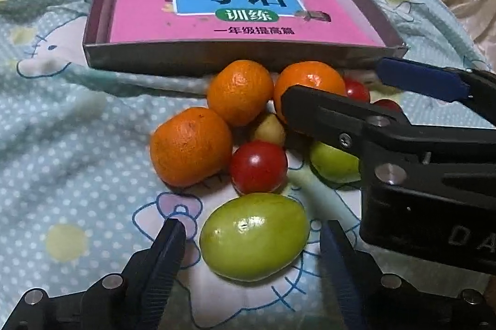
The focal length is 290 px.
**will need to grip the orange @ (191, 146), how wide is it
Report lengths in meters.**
0.04 meters

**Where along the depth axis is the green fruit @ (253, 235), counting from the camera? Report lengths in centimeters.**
12 centimeters

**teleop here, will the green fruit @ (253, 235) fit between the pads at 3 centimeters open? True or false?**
false

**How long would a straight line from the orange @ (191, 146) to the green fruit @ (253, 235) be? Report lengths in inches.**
2 inches

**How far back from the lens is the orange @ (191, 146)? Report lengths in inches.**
5 inches

